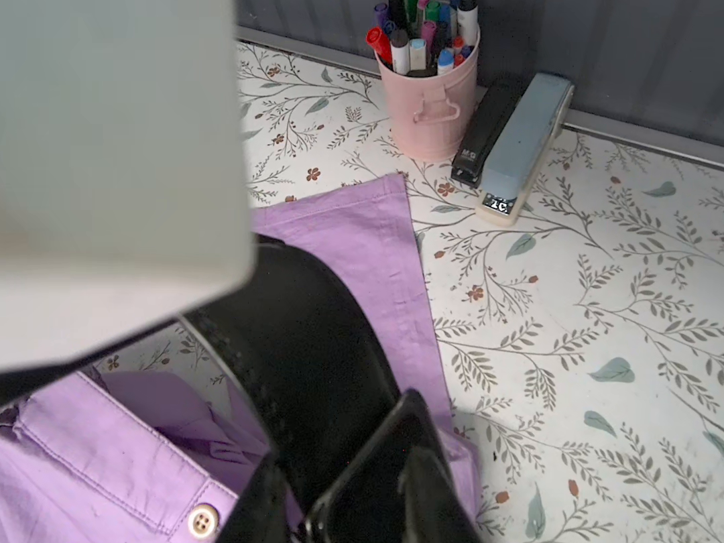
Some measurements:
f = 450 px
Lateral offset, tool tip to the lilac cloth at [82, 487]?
Left by 14.6 cm.

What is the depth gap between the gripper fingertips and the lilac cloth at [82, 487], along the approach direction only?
9.3 cm.

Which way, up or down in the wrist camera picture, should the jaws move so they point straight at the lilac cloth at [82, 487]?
Down.

